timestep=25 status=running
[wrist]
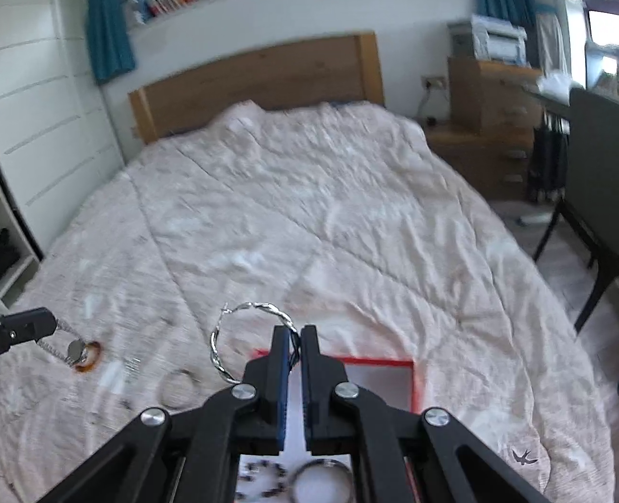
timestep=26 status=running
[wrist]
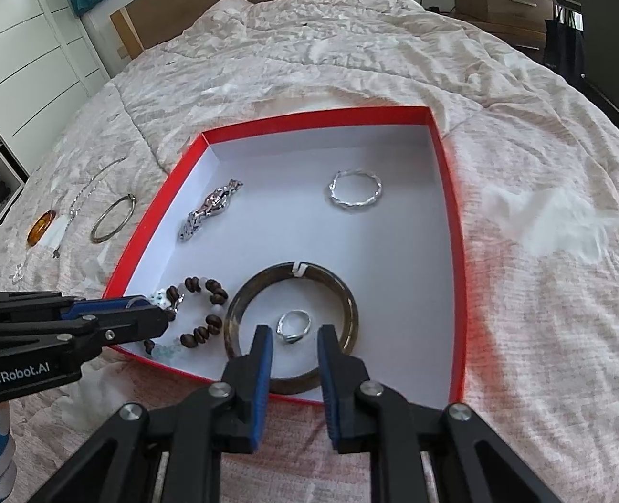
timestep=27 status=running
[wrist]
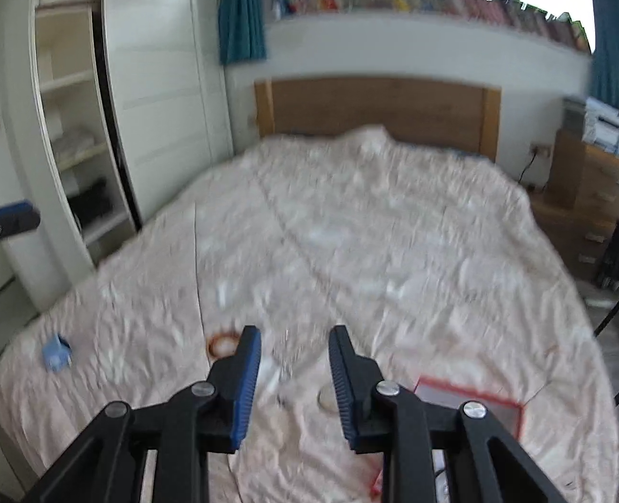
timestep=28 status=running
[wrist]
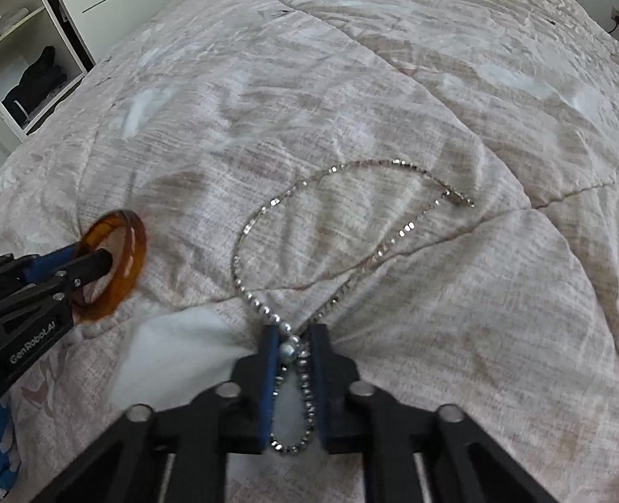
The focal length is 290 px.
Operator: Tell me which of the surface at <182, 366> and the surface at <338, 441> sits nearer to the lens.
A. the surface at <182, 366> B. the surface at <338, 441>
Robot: B. the surface at <338, 441>
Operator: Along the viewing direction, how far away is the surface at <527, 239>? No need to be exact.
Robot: 0.1 meters
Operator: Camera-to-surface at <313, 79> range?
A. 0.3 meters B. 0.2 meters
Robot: B. 0.2 meters
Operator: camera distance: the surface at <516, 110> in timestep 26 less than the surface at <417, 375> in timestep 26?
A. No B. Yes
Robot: A. No
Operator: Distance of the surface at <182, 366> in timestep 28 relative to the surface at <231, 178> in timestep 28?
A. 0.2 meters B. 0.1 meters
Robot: B. 0.1 meters
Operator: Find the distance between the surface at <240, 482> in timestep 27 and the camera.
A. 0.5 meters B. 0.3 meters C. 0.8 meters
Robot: B. 0.3 meters
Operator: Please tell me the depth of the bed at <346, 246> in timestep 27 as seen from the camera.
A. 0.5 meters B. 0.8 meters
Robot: B. 0.8 meters
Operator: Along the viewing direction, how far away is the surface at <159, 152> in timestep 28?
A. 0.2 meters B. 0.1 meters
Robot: A. 0.2 meters
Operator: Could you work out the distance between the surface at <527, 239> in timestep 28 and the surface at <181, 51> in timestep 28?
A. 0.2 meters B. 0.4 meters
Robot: B. 0.4 meters
